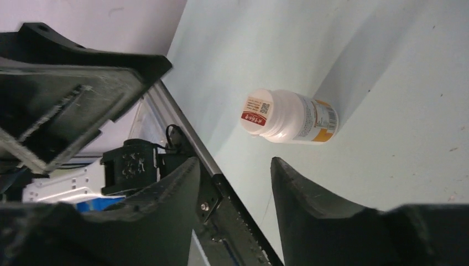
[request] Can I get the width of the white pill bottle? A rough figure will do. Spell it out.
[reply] four centimetres
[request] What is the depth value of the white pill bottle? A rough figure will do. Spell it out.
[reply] twenty centimetres
